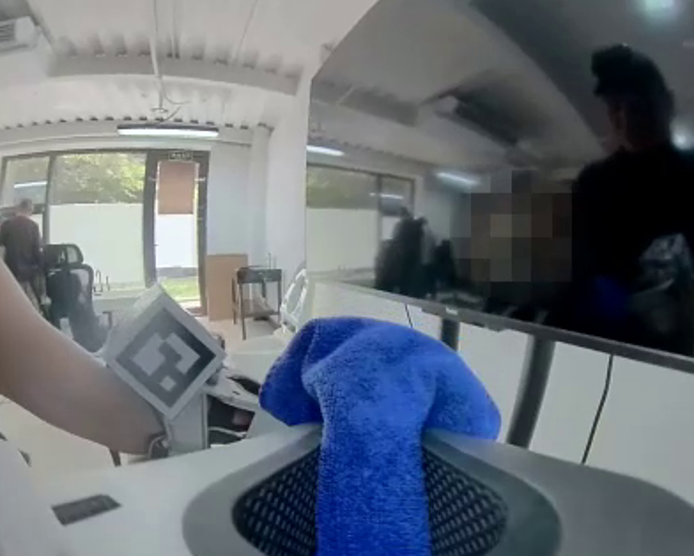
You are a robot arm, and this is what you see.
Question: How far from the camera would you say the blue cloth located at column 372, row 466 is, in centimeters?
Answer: 7.7 centimeters

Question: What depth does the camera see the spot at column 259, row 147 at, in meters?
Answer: 3.428 meters

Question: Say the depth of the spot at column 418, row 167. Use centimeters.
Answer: 39.6 centimeters

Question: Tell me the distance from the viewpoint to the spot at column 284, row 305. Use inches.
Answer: 76.9 inches

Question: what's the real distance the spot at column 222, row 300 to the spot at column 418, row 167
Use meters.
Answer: 3.747 meters

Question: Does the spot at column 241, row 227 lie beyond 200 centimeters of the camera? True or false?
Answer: true

